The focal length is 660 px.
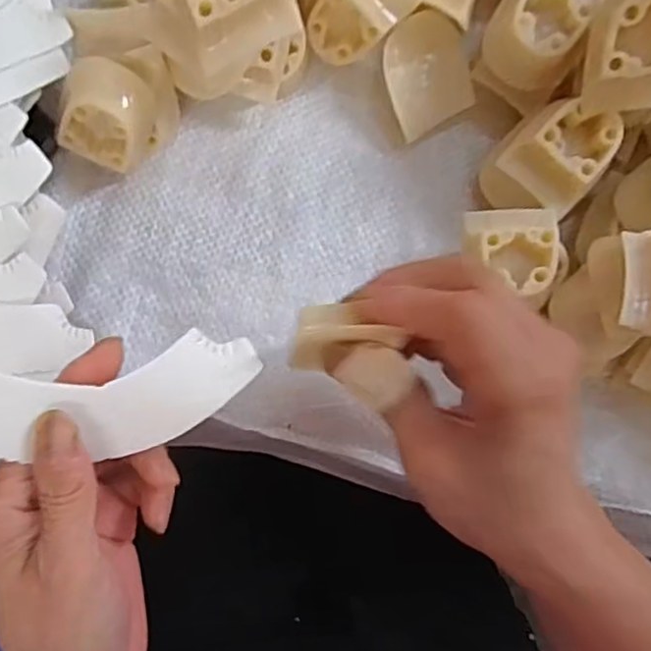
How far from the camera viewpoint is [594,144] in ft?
1.105

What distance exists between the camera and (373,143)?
1.157 feet

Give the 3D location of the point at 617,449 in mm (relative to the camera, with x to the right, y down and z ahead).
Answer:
(140, 66, 358)

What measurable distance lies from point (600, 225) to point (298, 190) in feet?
0.459

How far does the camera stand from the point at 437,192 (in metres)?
0.359

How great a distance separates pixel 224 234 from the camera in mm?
322

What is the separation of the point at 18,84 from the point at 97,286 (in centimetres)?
8.5

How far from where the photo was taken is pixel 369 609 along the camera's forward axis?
1.378 feet

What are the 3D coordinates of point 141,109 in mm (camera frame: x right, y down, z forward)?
(-78, -86, 283)

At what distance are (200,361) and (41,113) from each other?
0.483 ft

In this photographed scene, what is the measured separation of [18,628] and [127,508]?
68 mm

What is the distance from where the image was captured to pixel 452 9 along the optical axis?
0.334 meters

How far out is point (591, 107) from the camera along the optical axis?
32.6 cm

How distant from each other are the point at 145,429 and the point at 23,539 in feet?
0.190

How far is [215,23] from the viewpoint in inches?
10.03

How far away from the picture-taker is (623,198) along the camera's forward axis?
34.2 centimetres

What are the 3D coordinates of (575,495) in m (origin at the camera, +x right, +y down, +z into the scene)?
(0.086, 0.063, 0.251)
